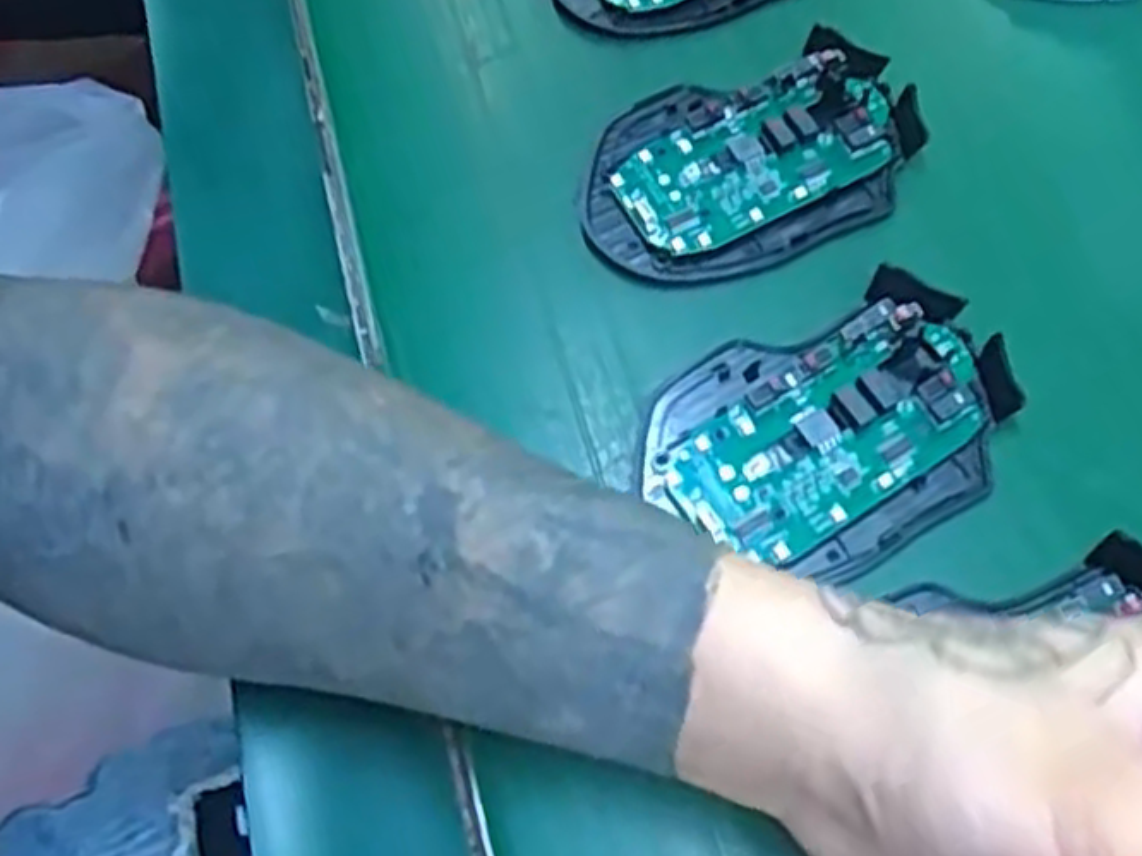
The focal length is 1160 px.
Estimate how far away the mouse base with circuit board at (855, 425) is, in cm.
33.3
